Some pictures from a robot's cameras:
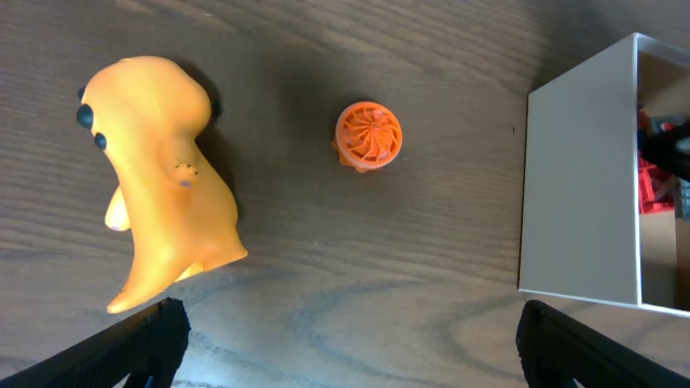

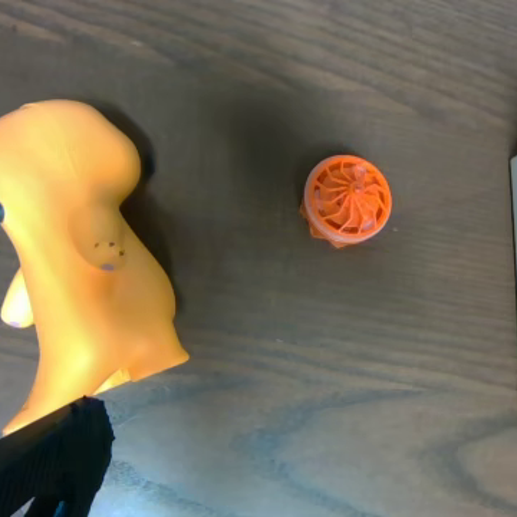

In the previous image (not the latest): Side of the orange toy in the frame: left.
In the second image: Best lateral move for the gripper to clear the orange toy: left.
